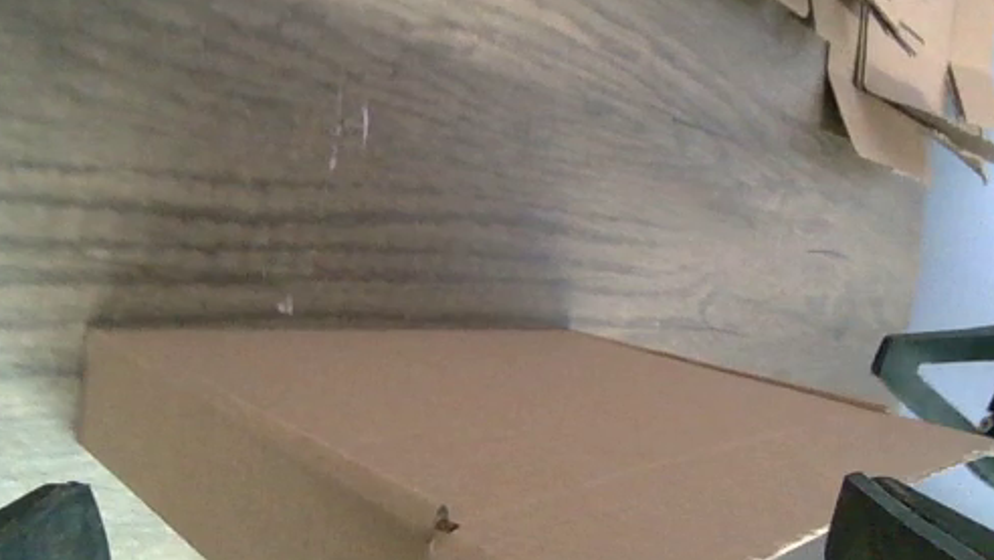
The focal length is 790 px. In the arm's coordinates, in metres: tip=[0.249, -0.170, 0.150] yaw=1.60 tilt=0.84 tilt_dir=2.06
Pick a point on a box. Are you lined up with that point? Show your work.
Box: at (479, 516)
Where the gripper would land if it went straight down: (63, 343)
Error right in the image ≈ 0.014 m
Error up in the image ≈ -0.007 m
Image right, in the arm's axes = (cos(yaw), sin(yaw)) = (cos(1.60), sin(1.60)) = (-0.029, 1.000)
Image up, in the arm's axes = (-sin(yaw), cos(yaw)) = (-1.000, -0.029)
Move = error right * image right + error up * image up = 0.014 * (-0.029, 1.000) + (-0.007) * (-1.000, -0.029) = (0.007, 0.014) m
New position = tip + move = (0.249, -0.170) + (0.007, 0.014) = (0.256, -0.156) m
Length of the move = sqrt(0.007^2 + 0.014^2) = 0.016 m
Lined up (within 0.02 m)? 0.016 < 0.02, so yes
